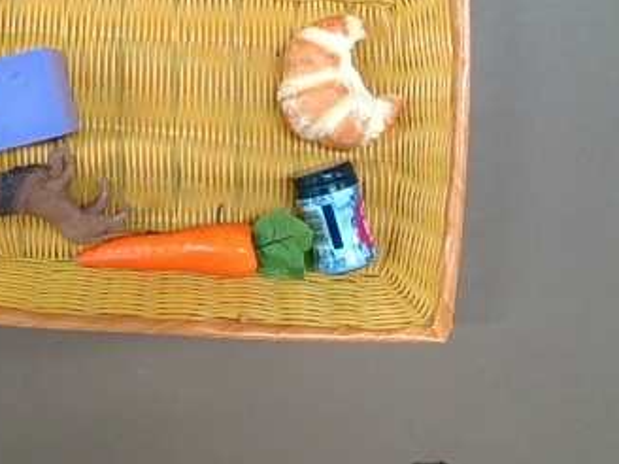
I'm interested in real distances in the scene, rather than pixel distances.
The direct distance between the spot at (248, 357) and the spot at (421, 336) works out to 15 cm.
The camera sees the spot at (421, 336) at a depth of 55 cm.
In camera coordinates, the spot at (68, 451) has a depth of 60 cm.
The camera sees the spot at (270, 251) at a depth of 55 cm.
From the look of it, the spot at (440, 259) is 55 cm from the camera.
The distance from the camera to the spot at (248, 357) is 60 cm.
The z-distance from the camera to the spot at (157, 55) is 55 cm.
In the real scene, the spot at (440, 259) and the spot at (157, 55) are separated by 26 cm, point to point.
